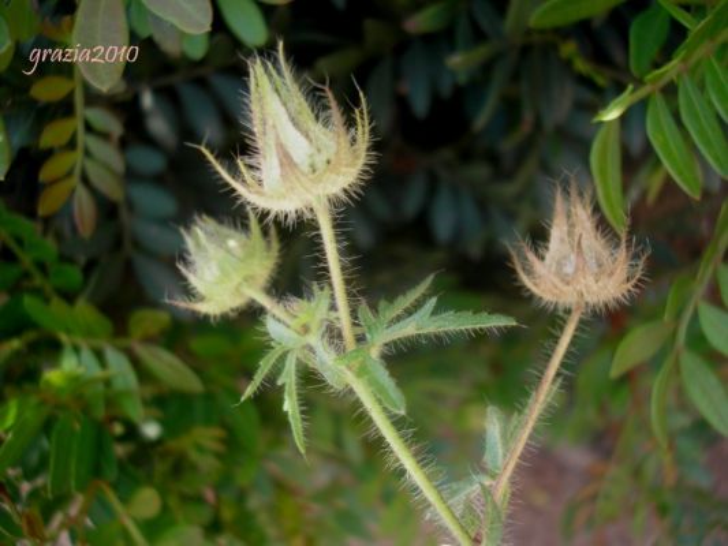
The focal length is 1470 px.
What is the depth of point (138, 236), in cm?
31.5
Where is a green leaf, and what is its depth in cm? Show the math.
Location: (608, 174)
Endpoints: (604, 123), (619, 232)
Apparent size = √((619 - 604)² + (232 - 123)²) = 110 px
True size ≈ 1.9 cm
Depth = focal length × true size / apparent size = 1470 × 1.9 / 110 = 25.4 cm
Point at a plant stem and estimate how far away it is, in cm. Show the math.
Location: (537, 403)
Endpoints: (495, 500), (579, 305)
Apparent size = √((579 - 495)² + (500 - 305)²) = 212 px
True size ≈ 3.5 cm
Depth = focal length × true size / apparent size = 1470 × 3.5 / 212 = 24.3 cm
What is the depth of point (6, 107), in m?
0.268
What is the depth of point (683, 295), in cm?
27.0
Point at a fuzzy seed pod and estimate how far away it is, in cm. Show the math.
Location: (297, 146)
Endpoints: (260, 58), (320, 204)
Apparent size = √((320 - 260)² + (204 - 58)²) = 158 px
True size ≈ 2.5 cm
Depth = focal length × true size / apparent size = 1470 × 2.5 / 158 = 23.3 cm
